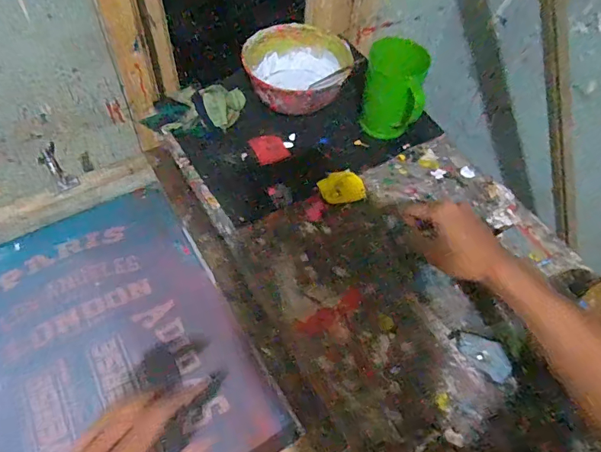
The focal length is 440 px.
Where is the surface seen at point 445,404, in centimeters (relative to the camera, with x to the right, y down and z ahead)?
(15.8, 19.5, 48.1)

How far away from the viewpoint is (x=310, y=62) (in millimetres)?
736

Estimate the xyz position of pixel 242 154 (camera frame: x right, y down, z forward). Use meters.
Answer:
(-0.088, -0.109, 0.670)

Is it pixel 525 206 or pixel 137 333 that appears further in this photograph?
pixel 525 206

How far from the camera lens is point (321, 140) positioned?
69.9 centimetres

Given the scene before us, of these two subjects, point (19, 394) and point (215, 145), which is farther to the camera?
point (215, 145)

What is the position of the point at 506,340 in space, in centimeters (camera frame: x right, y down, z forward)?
(23.7, 13.3, 50.6)

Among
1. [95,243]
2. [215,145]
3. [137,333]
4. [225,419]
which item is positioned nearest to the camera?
[225,419]

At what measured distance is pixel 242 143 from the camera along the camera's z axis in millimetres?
670

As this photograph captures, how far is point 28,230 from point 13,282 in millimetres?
77

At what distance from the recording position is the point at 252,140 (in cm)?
67.6

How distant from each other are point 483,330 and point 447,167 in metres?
0.259

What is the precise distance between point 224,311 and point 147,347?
9.5 centimetres

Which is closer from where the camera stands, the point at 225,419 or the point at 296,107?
the point at 225,419

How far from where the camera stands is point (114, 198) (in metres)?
0.604

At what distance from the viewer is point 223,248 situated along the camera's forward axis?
0.571 metres

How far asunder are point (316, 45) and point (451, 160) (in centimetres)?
29.1

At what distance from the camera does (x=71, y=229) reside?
1.917 ft

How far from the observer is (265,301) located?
0.532 metres

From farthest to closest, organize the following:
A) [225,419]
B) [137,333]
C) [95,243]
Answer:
[95,243] > [137,333] > [225,419]

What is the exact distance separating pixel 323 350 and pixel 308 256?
127 mm

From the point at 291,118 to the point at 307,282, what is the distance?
28.3 cm

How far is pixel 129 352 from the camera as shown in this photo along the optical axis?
49.6cm
